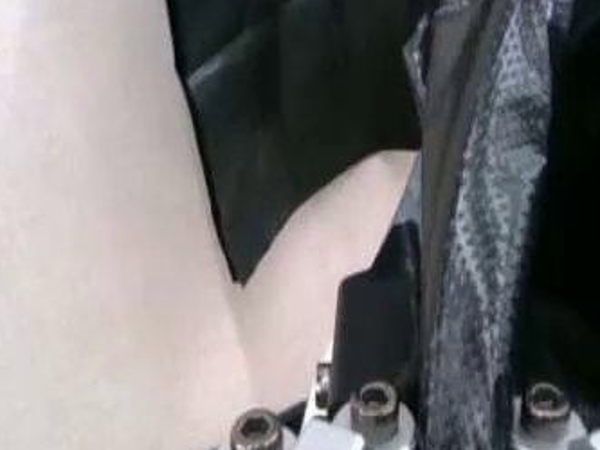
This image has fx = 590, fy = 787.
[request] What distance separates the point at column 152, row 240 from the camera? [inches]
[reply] About 17.1 inches.
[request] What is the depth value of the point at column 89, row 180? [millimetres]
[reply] About 403 millimetres.
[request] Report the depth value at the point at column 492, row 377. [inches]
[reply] About 3.4 inches.
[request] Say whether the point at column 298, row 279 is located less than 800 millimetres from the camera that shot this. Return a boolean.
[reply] True
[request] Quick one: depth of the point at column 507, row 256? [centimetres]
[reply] About 9.0 centimetres.
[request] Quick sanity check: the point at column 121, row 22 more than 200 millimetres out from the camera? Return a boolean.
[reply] True
